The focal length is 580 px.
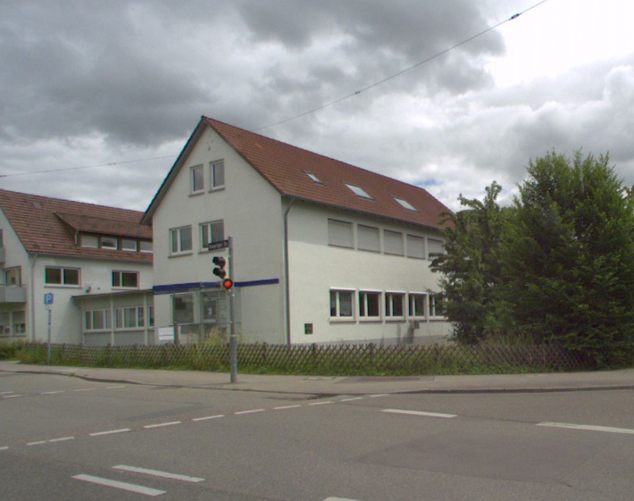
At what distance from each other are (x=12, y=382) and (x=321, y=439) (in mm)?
15225

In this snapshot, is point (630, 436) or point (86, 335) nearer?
point (630, 436)

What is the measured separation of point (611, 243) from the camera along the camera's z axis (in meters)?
16.7

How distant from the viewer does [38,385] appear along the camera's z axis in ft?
60.6

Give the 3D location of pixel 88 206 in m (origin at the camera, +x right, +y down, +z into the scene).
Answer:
(-16.07, -3.03, 51.07)

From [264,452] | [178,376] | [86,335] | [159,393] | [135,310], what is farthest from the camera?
[86,335]

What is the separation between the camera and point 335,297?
91.2 feet

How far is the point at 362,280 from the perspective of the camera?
28951 millimetres

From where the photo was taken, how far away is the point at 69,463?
298 inches

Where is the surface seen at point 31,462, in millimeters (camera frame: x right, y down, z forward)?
(-3169, 2496, 7787)

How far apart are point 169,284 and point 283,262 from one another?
502cm

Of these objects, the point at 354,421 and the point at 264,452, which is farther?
the point at 354,421

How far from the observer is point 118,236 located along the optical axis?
158ft

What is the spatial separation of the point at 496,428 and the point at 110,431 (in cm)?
577

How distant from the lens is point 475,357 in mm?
15857

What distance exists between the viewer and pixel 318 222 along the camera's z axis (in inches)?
1078

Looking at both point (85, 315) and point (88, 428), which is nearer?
point (88, 428)

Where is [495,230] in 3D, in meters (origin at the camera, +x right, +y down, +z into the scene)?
(9.19, -1.13, 28.75)

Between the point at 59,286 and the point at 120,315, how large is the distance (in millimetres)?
5483

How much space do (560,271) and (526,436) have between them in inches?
434

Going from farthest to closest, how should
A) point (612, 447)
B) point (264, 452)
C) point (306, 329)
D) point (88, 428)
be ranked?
point (306, 329), point (88, 428), point (264, 452), point (612, 447)

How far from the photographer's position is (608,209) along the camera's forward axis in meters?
17.0

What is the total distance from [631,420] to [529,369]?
8.82 m
